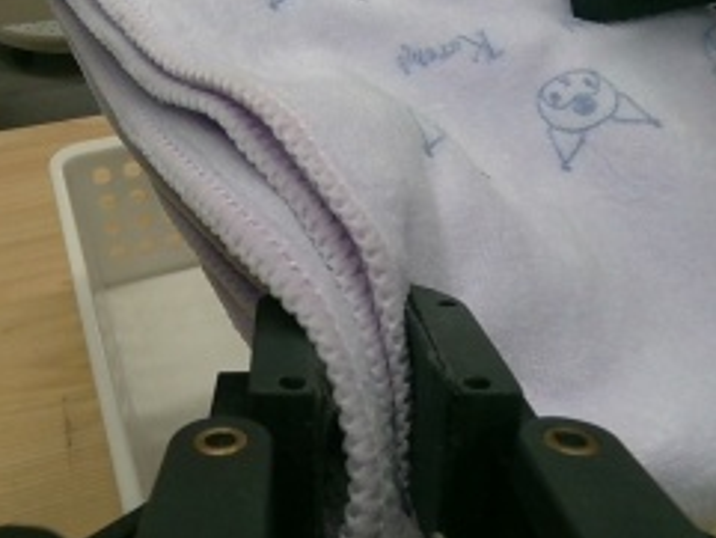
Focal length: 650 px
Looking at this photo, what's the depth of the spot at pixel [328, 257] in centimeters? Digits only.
9.6
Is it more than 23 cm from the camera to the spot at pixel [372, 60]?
no
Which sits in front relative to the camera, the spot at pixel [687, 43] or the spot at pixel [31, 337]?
spot at pixel [687, 43]
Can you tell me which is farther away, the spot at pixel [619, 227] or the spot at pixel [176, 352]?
spot at pixel [176, 352]
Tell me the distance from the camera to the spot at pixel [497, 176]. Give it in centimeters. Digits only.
14.8
